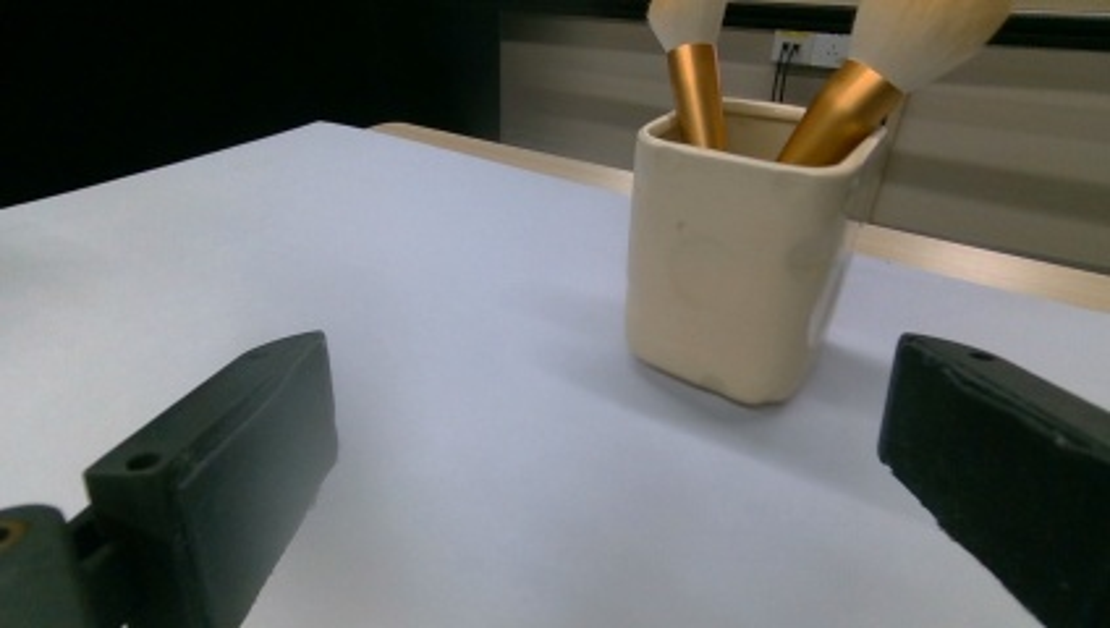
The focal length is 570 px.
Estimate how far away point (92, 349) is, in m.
0.293
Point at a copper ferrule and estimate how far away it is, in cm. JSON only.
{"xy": [692, 58], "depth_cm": 23.3}
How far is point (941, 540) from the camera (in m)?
0.190
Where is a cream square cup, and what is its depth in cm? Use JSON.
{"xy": [742, 226], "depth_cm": 20.1}
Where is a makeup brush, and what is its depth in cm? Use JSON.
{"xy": [914, 35], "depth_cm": 19.3}
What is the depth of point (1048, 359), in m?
0.270
